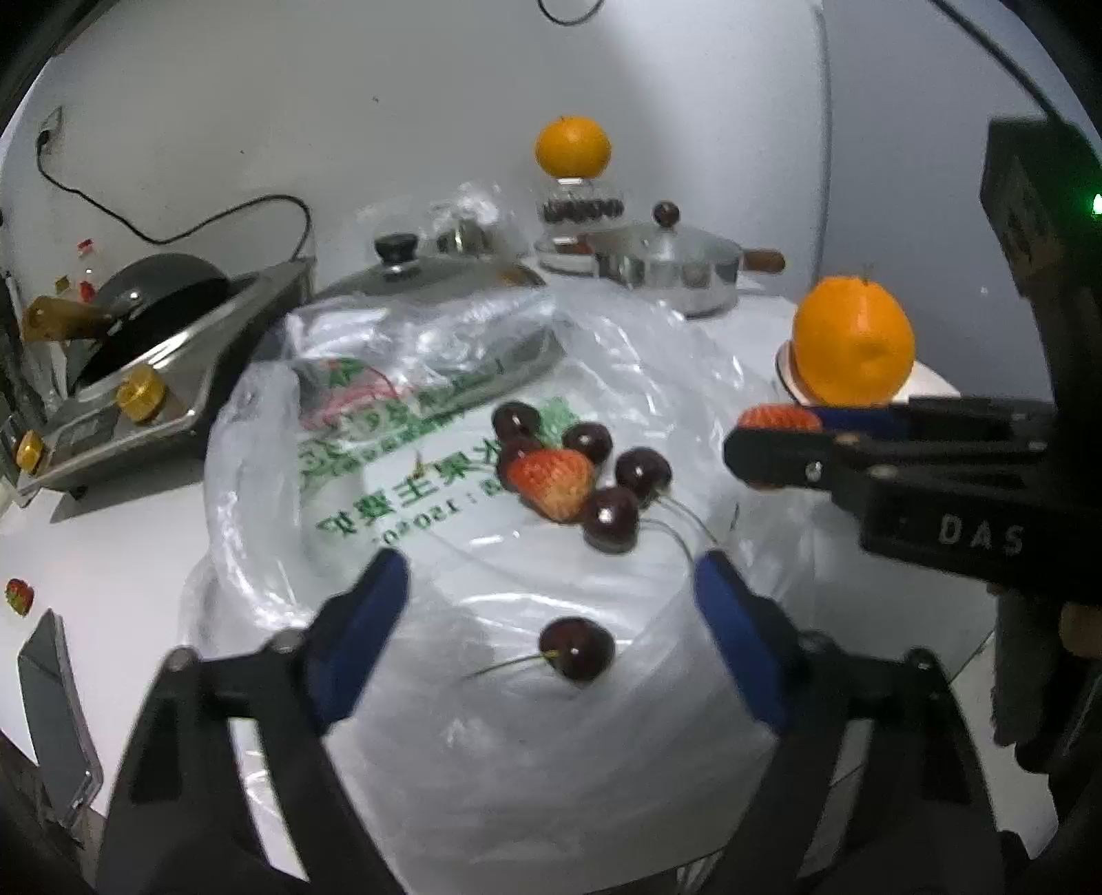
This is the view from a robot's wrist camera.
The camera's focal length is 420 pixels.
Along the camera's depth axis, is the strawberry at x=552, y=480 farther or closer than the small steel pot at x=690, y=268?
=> Closer.
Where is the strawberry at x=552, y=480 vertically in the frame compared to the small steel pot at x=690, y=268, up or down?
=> Down.
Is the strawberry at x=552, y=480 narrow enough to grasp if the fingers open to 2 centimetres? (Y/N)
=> N.
